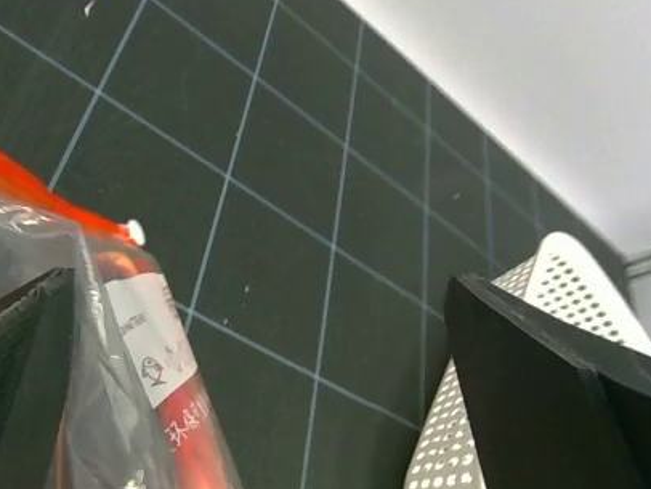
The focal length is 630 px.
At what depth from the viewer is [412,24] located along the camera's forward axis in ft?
2.241

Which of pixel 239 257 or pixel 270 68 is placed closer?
pixel 239 257

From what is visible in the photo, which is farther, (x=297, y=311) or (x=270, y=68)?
(x=270, y=68)

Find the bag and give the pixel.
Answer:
(125, 438)

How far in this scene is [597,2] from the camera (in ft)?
2.128

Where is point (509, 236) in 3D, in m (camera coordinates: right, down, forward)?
(0.200, -0.009, 0.707)

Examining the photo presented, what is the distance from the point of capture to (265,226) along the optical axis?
440mm

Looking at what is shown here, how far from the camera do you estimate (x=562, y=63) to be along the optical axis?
71.0 cm

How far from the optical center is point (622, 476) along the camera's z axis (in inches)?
3.19

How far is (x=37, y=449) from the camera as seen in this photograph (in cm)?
11.9

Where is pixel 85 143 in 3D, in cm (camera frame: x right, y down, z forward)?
(-14.1, -5.9, 35.8)

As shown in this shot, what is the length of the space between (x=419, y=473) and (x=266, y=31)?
0.365 metres

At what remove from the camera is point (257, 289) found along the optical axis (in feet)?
1.357

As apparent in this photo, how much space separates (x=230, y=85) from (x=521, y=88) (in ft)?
1.350

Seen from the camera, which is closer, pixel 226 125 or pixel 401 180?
pixel 226 125

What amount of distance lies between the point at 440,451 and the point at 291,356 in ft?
0.375

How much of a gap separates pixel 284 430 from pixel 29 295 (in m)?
0.285

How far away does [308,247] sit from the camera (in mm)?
464
